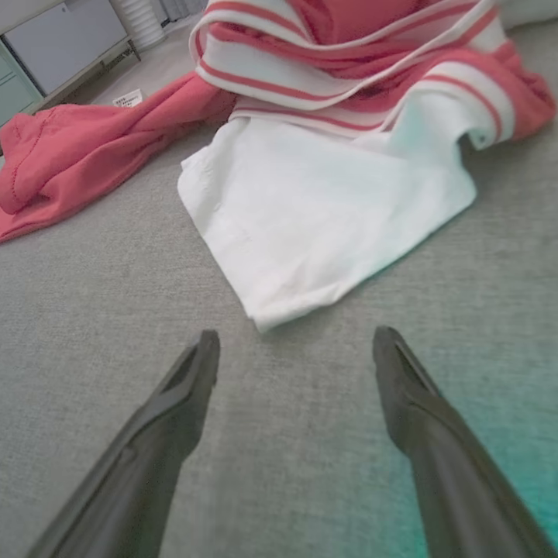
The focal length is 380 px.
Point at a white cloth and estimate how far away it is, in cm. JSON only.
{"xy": [311, 202], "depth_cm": 15.2}
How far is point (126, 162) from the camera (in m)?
0.232
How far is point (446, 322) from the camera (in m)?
0.110
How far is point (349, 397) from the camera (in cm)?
10.9
